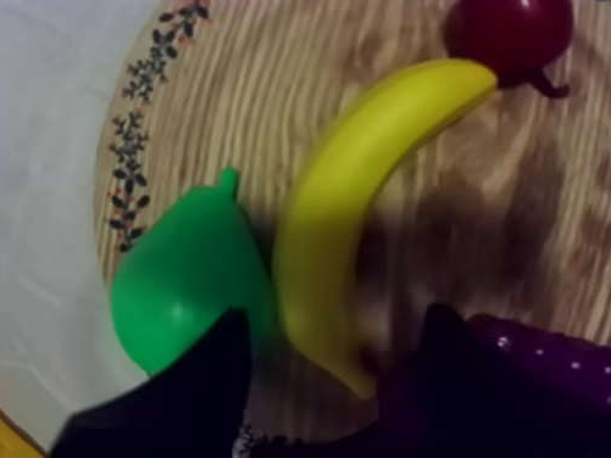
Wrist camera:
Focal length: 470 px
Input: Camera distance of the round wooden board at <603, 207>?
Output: 19.0 centimetres
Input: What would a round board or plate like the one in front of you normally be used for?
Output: Serving or holding food
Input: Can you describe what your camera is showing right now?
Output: I see a round wood-patterned surface holding a toy-like yellow banana, a green pear, a red fruit and a dark purple-red item with pale spots, with my dark gripper fingers at the bottom.
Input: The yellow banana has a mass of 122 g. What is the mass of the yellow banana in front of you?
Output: 122 g
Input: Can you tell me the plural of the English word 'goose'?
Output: Geese
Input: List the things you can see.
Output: Banana, green pear, red fruit, spotted purple-red item, round wood-patterned board, gripper fingers
